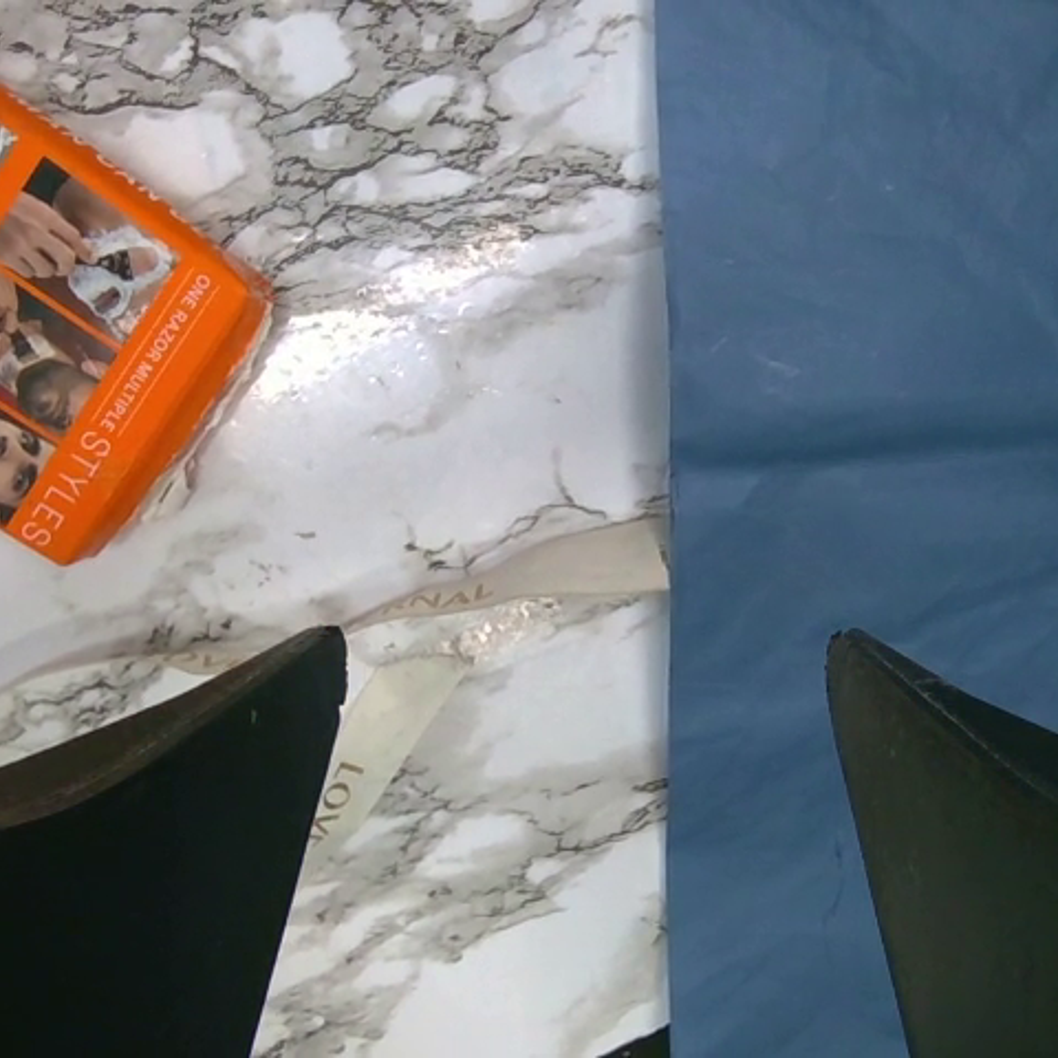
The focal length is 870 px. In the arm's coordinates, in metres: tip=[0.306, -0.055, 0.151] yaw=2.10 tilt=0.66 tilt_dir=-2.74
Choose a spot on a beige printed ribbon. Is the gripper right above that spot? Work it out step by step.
Beige printed ribbon: at (616, 560)
Going straight down, the gripper lands at: (557, 505)
Gap right in the image ≈ 0.019 m
Gap up in the image ≈ -0.018 m
Image right, in the arm's axes = (cos(yaw), sin(yaw)) = (cos(2.10), sin(2.10)) = (-0.505, 0.863)
Image up, in the arm's axes = (-sin(yaw), cos(yaw)) = (-0.863, -0.505)
Move = gap right × image right + gap up × image up = 0.019 × (-0.505, 0.863) + (-0.018) × (-0.863, -0.505) = (0.006, 0.025) m
New position = tip + move = (0.306, -0.055) + (0.006, 0.025) = (0.312, -0.030) m
Length of the move = √(0.006² + 0.025²) = 0.026 m
Lined up (within 0.02 m)? 0.026 ≥ 0.02, so no
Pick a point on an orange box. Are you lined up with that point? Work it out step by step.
Orange box: at (80, 331)
Going straight down, the gripper lands at: (557, 505)
Gap right in the image ≈ -0.128 m
Gap up in the image ≈ 0.056 m
Image right, in the arm's axes = (cos(yaw), sin(yaw)) = (cos(2.10), sin(2.10)) = (-0.505, 0.863)
Image up, in the arm's axes = (-sin(yaw), cos(yaw)) = (-0.863, -0.505)
Move = gap right × image right + gap up × image up = -0.128 × (-0.505, 0.863) + 0.056 × (-0.863, -0.505) = (0.016, -0.139) m
New position = tip + move = (0.306, -0.055) + (0.016, -0.139) = (0.322, -0.194) m
Length of the move = √(0.016² + (-0.139)²) = 0.140 m
Lined up (within 0.02 m)? 0.140 ≥ 0.02, so no
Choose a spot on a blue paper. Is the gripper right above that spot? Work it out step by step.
Blue paper: at (992, 247)
Going straight down, the gripper lands at: (557, 505)
Gap right in the image ≈ 0.140 m
Gap up in the image ≈ 0.080 m
Image right, in the arm's axes = (cos(yaw), sin(yaw)) = (cos(2.10), sin(2.10)) = (-0.505, 0.863)
Image up, in the arm's axes = (-sin(yaw), cos(yaw)) = (-0.863, -0.505)
Move = gap right × image right + gap up × image up = 0.140 × (-0.505, 0.863) + 0.080 × (-0.863, -0.505) = (-0.140, 0.080) m
New position = tip + move = (0.306, -0.055) + (-0.140, 0.080) = (0.166, 0.025) m
Length of the move = √((-0.140)² + 0.080²) = 0.161 m
Lined up (within 0.02 m)? 0.161 ≥ 0.02, so no
